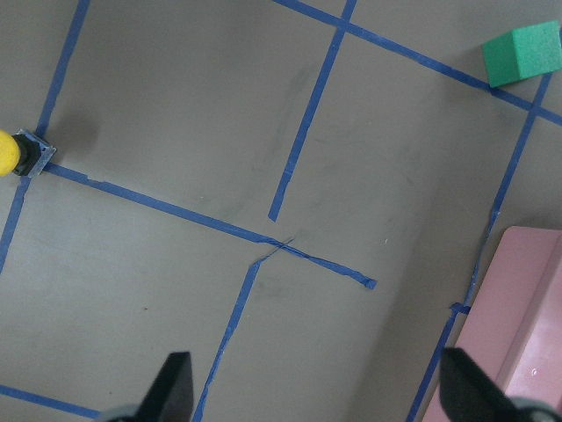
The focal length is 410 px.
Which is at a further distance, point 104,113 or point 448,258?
point 448,258

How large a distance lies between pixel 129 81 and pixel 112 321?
0.244m

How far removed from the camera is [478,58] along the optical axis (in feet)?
1.433

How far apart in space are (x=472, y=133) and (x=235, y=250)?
287 millimetres

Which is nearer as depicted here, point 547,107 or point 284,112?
point 284,112

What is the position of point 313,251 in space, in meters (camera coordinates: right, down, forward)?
(0.033, 0.042, 0.439)

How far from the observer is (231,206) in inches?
16.69

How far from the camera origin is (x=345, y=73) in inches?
16.64

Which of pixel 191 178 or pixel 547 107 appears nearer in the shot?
pixel 191 178

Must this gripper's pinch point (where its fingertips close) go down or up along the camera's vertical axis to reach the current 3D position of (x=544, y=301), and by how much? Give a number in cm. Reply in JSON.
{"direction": "down", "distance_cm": 2.3}

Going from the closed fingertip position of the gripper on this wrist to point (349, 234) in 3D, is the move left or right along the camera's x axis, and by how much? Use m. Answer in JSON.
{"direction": "right", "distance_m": 0.061}

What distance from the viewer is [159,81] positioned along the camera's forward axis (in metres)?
0.403

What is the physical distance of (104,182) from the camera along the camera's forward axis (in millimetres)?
407

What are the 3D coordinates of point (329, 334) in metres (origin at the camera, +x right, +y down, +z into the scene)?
(0.053, 0.135, 0.451)

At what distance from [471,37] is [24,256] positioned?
0.515 metres

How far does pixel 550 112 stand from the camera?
1.485 feet

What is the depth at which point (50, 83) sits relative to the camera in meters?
0.392

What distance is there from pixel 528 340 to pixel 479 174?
17.9 cm

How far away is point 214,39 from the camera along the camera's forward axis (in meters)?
0.405

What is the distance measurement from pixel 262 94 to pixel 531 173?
0.314 meters

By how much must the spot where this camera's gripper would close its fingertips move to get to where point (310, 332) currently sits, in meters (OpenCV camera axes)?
(0.019, 0.074, 0.288)

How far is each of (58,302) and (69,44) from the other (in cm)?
25.6

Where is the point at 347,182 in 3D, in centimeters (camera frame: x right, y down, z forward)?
(7.0, -3.2, 43.5)

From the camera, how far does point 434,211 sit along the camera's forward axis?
17.69 inches

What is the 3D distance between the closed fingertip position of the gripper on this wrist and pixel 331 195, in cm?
28.7
